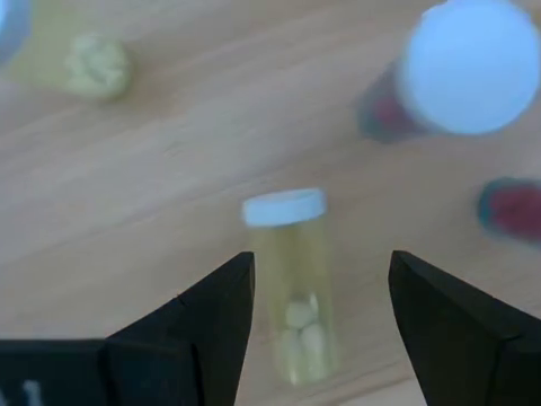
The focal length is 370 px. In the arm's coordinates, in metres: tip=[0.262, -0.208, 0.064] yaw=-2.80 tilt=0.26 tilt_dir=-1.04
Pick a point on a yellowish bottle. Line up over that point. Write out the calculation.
Yellowish bottle: at (296, 283)
Where the gripper would land: (318, 238)
Offset right in the picture ≈ -0.008 m
Offset up in the picture ≈ -0.014 m
Picture right, in the arm's axes = (cos(yaw), sin(yaw)) = (cos(-2.80), sin(-2.80)) = (-0.942, -0.335)
Picture up, in the arm's axes = (-sin(yaw), cos(yaw)) = (0.335, -0.942)
Move = offset right * picture right + offset up * picture up = -0.008 * (-0.942, -0.335) + (-0.014) * (0.335, -0.942) = (0.003, 0.016) m
New position = tip + move = (0.262, -0.208) + (0.003, 0.016) = (0.265, -0.192) m
Length of the move = sqrt(0.003^2 + 0.016^2) = 0.016 m
Lined up before moving (within 0.02 m)? 0.016 < 0.02, so yes
